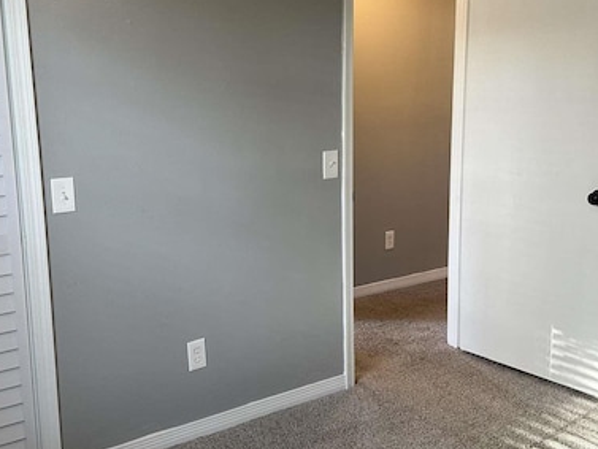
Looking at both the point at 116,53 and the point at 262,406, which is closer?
the point at 116,53

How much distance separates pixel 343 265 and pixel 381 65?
1745 mm

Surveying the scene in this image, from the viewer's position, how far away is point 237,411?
288cm

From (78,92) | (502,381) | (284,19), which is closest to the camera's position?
(78,92)

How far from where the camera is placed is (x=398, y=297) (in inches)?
177

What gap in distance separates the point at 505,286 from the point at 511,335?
23 cm

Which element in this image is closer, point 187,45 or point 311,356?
point 187,45

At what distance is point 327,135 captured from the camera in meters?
2.92

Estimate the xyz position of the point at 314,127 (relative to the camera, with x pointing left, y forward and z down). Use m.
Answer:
(-0.06, 2.87, -0.40)

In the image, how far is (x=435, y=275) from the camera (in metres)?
4.90

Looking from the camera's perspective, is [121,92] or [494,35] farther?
[494,35]

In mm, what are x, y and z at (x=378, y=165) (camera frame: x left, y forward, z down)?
(-500, 4472, -374)

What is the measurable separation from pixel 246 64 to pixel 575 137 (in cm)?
140

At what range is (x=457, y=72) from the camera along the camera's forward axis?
336 cm

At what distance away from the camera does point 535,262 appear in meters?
3.21

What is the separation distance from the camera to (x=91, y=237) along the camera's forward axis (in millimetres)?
2384

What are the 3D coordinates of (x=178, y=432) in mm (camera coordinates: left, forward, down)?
(473, 2729, 811)

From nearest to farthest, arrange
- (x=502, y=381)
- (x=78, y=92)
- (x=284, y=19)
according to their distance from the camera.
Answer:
(x=78, y=92), (x=284, y=19), (x=502, y=381)

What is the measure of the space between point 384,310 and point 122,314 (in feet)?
6.88

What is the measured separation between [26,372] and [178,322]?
22.5 inches

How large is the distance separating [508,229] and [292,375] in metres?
1.20

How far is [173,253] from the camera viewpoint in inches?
101

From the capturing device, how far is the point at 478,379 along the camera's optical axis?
331 centimetres
